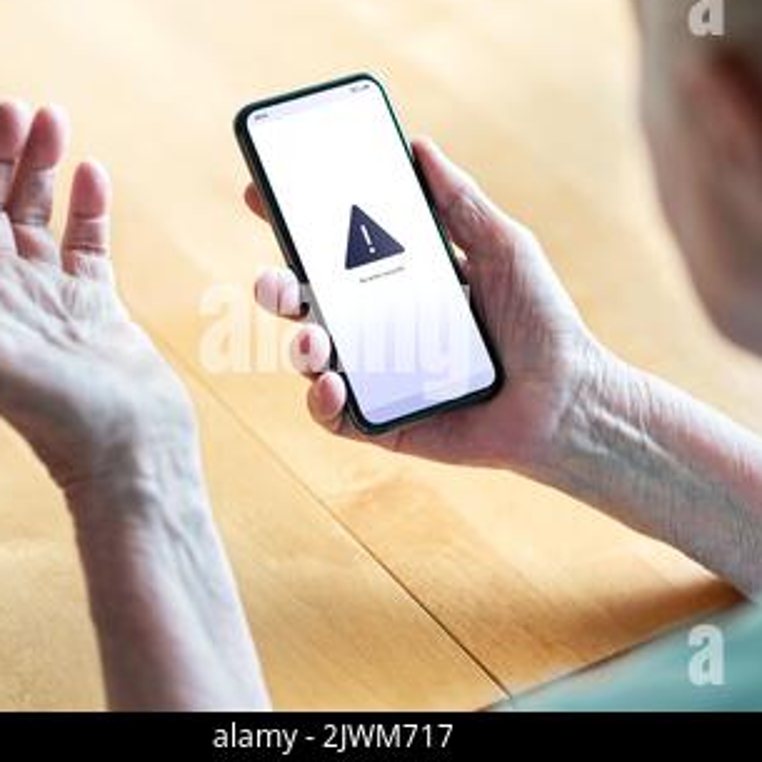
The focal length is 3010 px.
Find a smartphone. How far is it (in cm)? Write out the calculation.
Position in the image: (368, 251)
Edge pixels: (296, 91), (440, 410)
Apparent size = sqrt((440 - 296)^2 + (410 - 91)^2) = 350 px
Real size ≈ 14.3 cm
Distance from the camera = focal length * real size / apparent size = 3010 * 14.3 / 350 = 123.0 cm
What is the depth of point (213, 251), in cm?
134.1
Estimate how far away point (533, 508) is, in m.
1.234
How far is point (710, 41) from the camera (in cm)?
91.1
